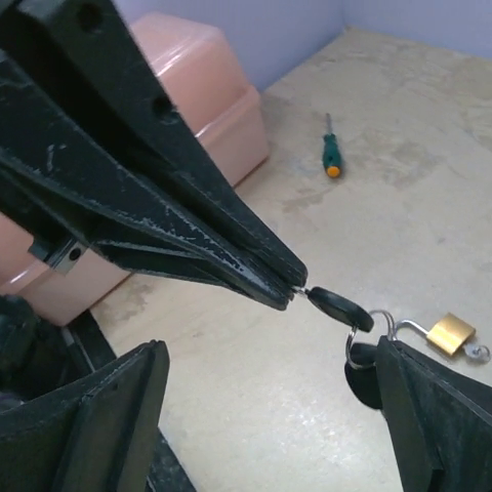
**How much reach is still needed along the approach axis to get level with the small brass padlock at 451,333? I need it in cm. Number only.**
15.4

**How far apart are the fingertips and the black-headed key at 338,306? I need it in cm. Number only.**
2.4

**How far must the arm move sideways so the gripper is aligned with the small brass padlock at 451,333? I need it in cm. Number only. Count right as positive.**
16.9

